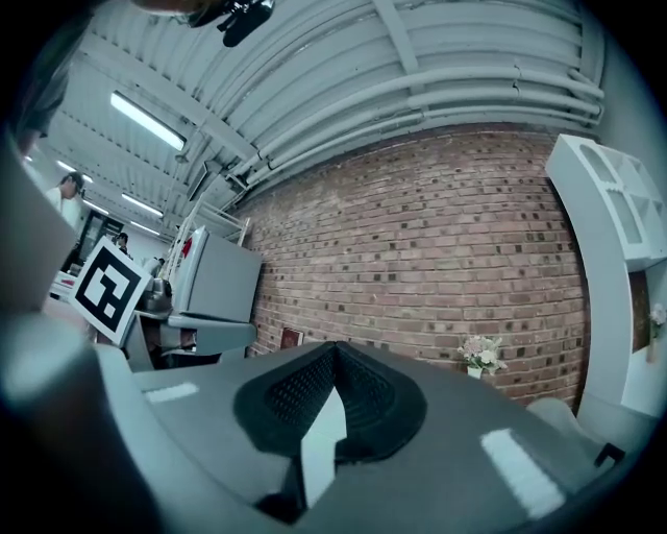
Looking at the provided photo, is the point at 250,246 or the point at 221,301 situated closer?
the point at 221,301

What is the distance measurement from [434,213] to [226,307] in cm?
145.2

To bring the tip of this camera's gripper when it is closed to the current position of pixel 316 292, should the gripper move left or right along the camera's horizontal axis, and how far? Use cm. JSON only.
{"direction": "left", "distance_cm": 11.7}

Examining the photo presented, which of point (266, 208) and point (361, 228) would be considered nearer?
point (361, 228)

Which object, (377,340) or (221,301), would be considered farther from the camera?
(221,301)

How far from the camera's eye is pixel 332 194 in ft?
3.88

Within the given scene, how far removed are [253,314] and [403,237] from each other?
1299 mm

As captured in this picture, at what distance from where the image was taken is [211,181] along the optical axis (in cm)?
187.4

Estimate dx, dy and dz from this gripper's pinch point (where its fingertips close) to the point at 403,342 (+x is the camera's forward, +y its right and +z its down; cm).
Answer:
(53.7, 31.8, 30.8)

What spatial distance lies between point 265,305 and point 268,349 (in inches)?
13.89

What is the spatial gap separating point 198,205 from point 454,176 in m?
2.08

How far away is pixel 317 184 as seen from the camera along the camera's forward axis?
1.34 m

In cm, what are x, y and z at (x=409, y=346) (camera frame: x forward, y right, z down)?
(62.5, 33.0, 37.5)

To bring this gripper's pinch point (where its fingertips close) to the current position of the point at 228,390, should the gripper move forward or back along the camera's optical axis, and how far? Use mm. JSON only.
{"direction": "back", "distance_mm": 69}

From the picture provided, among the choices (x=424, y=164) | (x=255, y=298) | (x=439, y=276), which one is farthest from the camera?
(x=255, y=298)

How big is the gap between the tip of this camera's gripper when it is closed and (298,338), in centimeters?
88.8

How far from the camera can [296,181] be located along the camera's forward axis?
5.100 ft

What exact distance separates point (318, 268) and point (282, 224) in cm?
66.4

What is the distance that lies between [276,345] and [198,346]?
3.539 ft

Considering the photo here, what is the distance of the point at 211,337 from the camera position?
0.11 m

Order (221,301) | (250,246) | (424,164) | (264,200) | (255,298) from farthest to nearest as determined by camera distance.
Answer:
(264,200) → (250,246) → (255,298) → (221,301) → (424,164)

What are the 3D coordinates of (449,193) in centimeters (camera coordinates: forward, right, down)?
(72.1, 63.3, -39.1)

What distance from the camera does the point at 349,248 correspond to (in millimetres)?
950

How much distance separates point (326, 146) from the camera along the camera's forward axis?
1.20m

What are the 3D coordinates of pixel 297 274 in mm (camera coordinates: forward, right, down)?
(1108, -275, 80)

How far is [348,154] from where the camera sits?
1267mm

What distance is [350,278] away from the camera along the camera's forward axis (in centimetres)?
88.3
